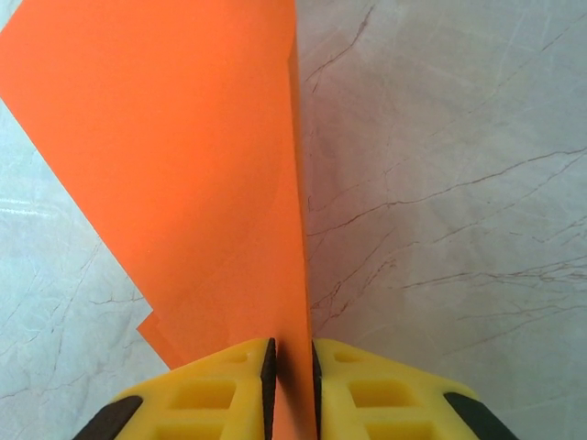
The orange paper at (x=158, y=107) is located 90 mm from the end effector's fingertips.
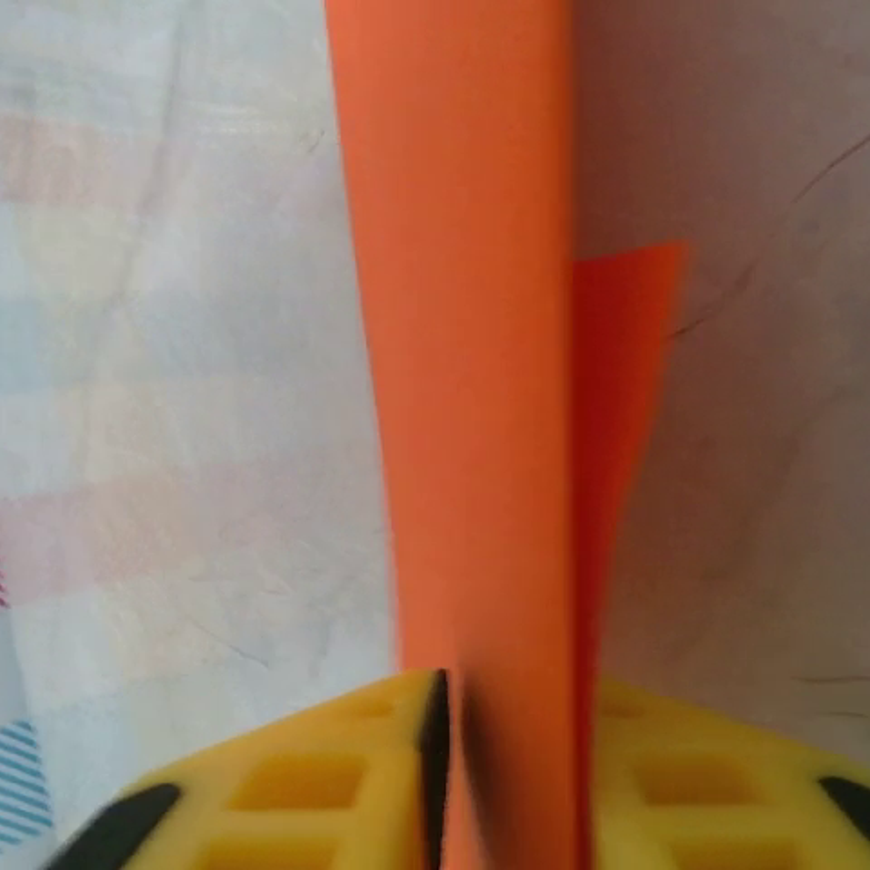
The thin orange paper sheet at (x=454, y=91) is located 82 mm from the end effector's fingertips.
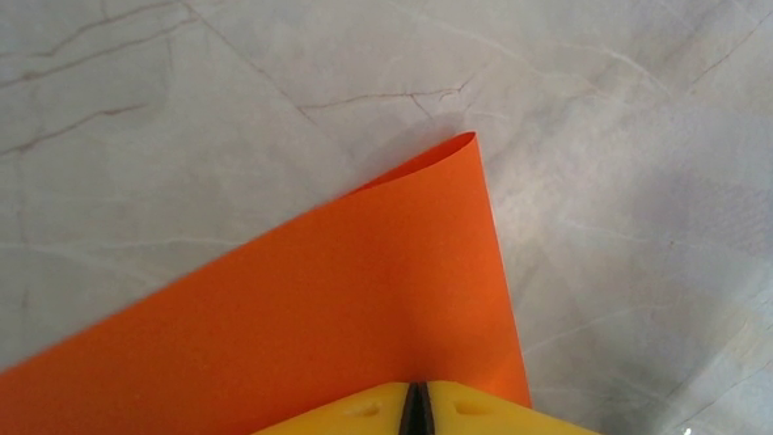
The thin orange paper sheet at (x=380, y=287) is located 27 mm from the end effector's fingertips.
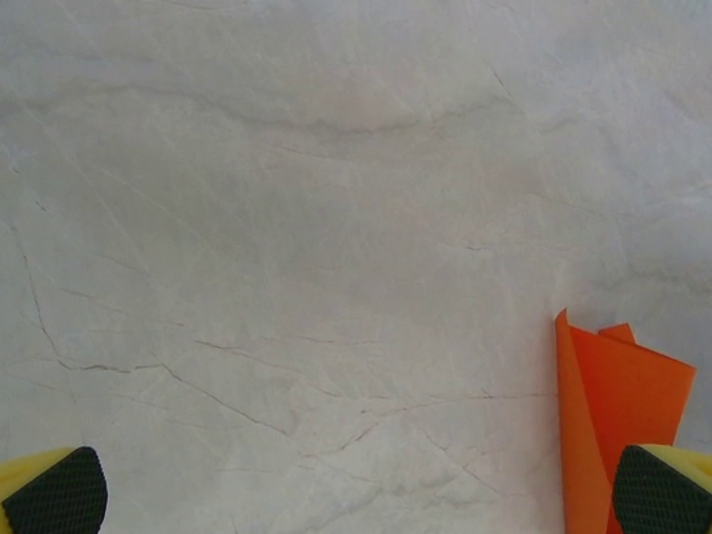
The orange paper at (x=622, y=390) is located 245 mm from the end effector's fingertips.
